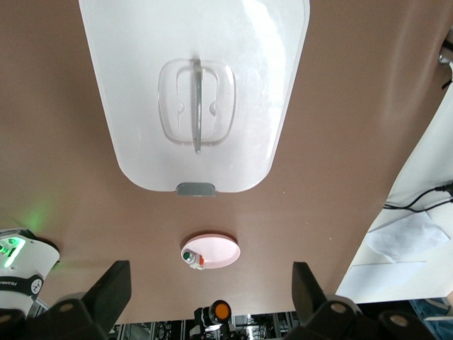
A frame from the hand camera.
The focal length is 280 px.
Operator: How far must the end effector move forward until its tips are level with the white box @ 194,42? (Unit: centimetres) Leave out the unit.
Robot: 15.0
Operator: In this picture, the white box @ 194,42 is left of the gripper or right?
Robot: left
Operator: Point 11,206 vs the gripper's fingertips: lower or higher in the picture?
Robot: higher
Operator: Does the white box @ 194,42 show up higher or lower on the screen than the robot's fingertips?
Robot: higher
